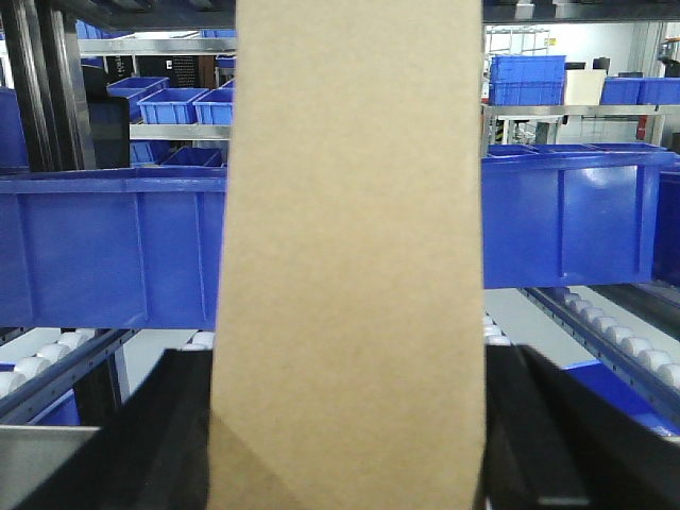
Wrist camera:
point (36, 75) depth from viewpoint (inches) ... 35.3
point (564, 377) compared to point (597, 275), nearer ... point (564, 377)
straight-line distance point (86, 302) to point (517, 451) (inches) ... 23.8
camera-to-point (86, 302) distance (inches) ... 23.3
